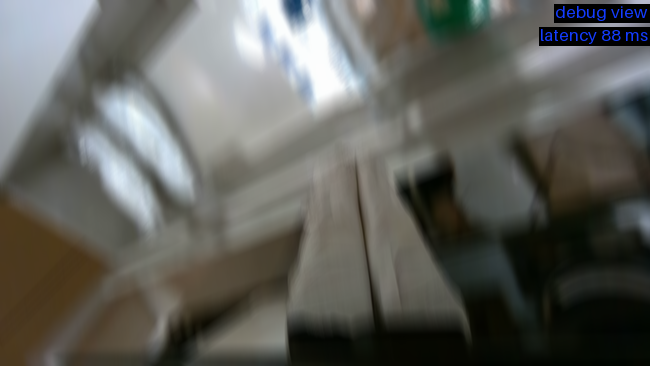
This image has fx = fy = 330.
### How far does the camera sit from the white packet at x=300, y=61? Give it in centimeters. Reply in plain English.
Along the camera's viewing axis, the white packet at x=300, y=61 is 43.9 centimeters out.

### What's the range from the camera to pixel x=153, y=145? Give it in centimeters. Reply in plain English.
In this image, the depth of pixel x=153, y=145 is roughly 61.4 centimeters.

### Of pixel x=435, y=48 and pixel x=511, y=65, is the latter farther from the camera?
no

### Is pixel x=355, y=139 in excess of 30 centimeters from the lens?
yes

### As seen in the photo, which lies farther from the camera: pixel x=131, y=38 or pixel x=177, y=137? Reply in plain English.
Given pixel x=131, y=38 and pixel x=177, y=137, the farther one from the lens is pixel x=177, y=137.

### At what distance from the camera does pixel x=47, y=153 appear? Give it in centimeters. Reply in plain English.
The z-distance from the camera to pixel x=47, y=153 is 73.4 centimeters.

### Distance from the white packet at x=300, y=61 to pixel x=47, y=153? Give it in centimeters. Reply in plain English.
distance from pixel x=47, y=153 to the white packet at x=300, y=61 is roughly 66.5 centimeters

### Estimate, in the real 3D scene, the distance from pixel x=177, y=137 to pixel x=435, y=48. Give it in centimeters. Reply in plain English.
Measured point to point, pixel x=177, y=137 and pixel x=435, y=48 are 49.7 centimeters apart.

